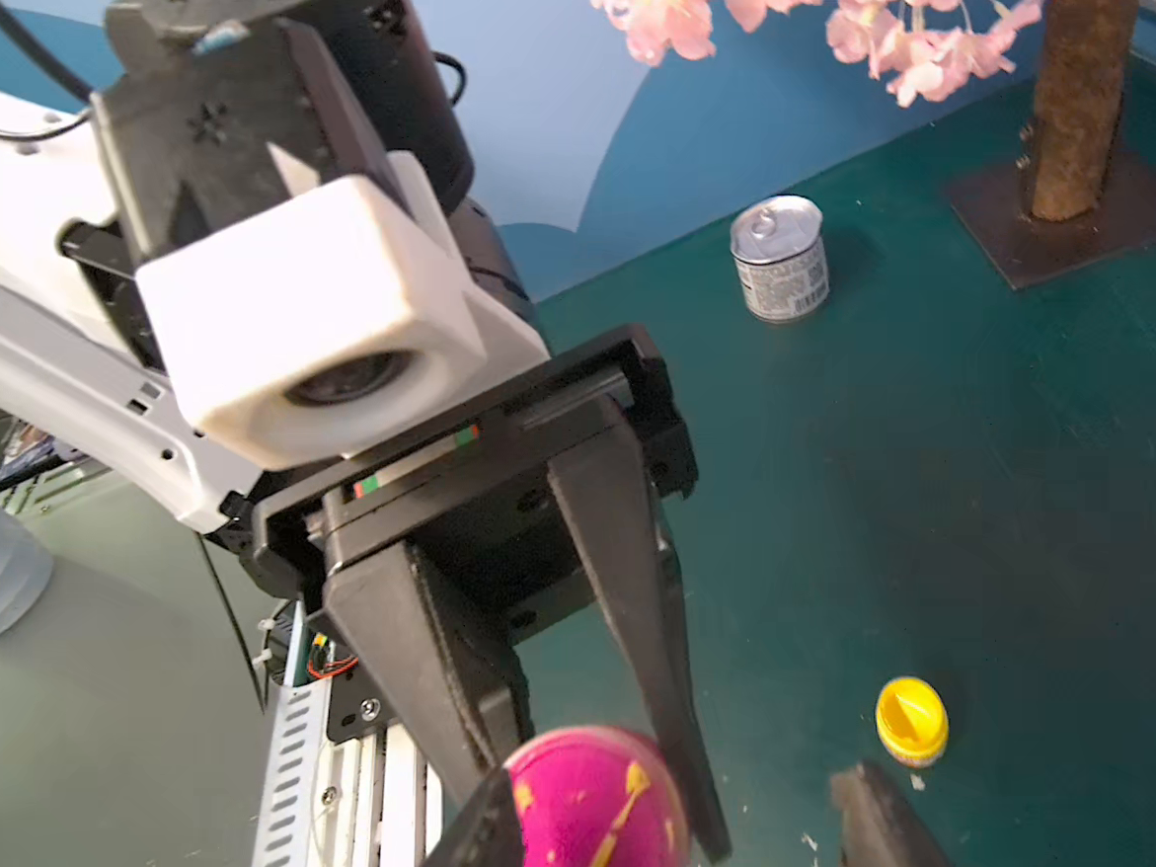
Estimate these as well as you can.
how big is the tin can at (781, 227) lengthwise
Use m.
I'd guess 0.097 meters.

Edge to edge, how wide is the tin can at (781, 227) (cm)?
6.8 centimeters or so.

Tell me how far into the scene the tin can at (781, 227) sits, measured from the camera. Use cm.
Close to 54.1 centimeters.

